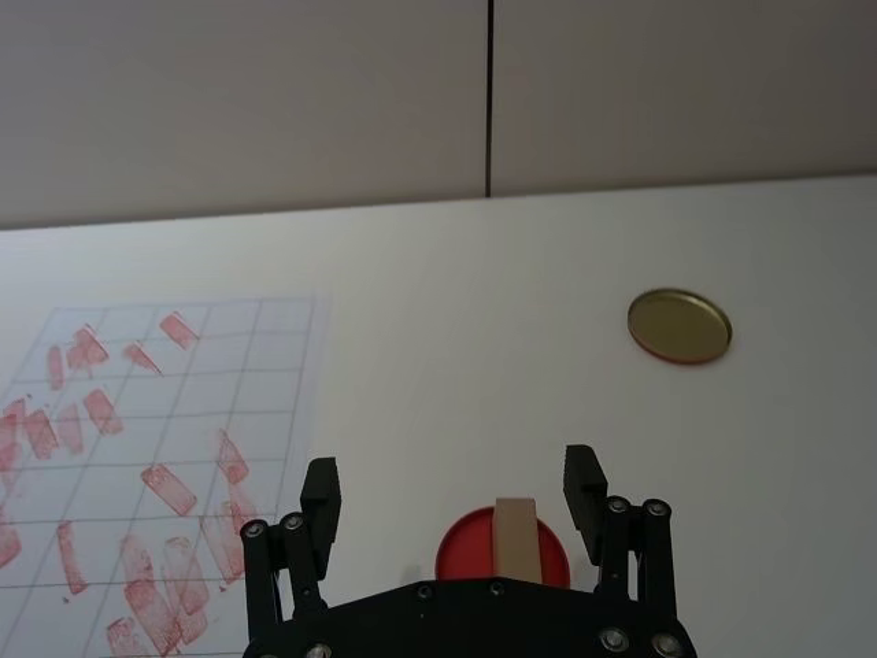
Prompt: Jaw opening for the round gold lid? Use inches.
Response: 2.7

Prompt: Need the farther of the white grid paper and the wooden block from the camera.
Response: white grid paper

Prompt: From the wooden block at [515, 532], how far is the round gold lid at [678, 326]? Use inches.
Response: 7.6

